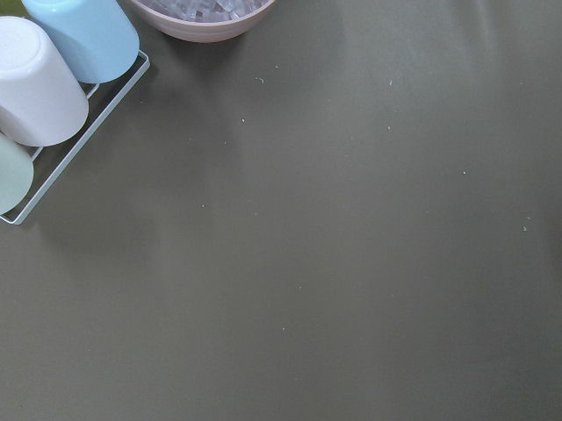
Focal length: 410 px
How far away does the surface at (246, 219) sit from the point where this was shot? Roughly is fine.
The depth is 46cm.
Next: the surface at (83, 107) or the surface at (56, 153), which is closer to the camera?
The surface at (83, 107), it seems.
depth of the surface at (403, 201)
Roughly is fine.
About 50cm from the camera.
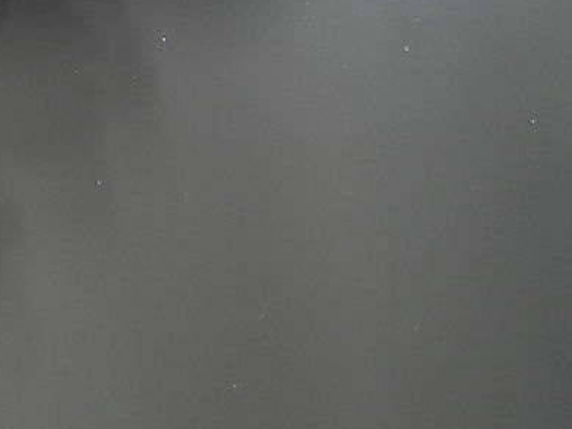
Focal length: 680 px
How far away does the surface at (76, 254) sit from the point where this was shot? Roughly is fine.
The depth is 44cm.
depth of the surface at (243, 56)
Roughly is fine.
About 48cm from the camera.
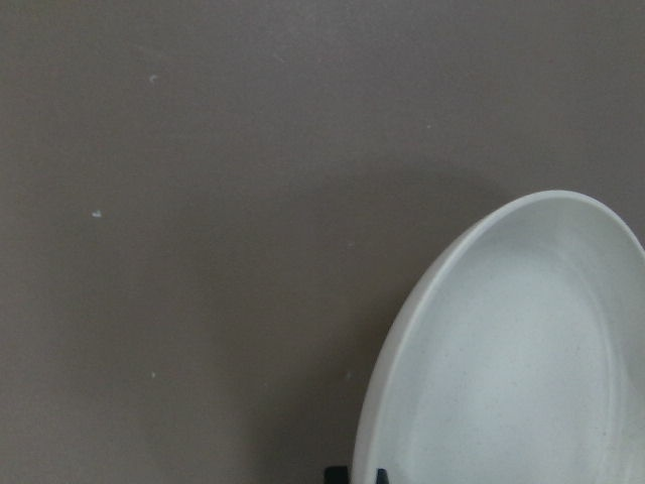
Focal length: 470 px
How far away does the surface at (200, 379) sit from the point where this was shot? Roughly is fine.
The depth is 17cm.
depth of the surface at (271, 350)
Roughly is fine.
About 18cm from the camera.
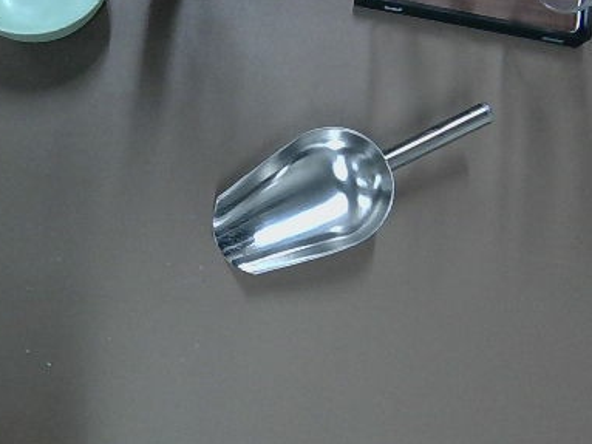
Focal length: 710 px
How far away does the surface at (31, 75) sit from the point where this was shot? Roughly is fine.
The depth is 58cm.
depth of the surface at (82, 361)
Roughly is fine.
About 55cm from the camera.
